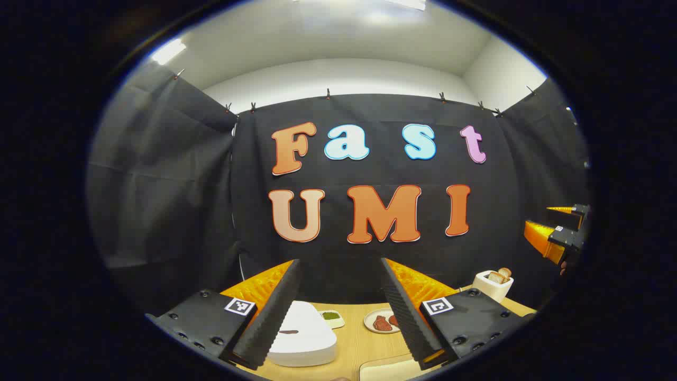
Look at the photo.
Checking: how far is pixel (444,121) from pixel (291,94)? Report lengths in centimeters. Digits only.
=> 113.4
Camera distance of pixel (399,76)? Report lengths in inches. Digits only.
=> 42.4
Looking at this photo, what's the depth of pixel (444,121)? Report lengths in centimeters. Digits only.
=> 77.1
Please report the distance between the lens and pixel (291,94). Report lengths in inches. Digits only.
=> 43.2
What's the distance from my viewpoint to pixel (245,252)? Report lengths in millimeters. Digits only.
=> 933
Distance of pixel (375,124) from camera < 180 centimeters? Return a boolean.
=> True
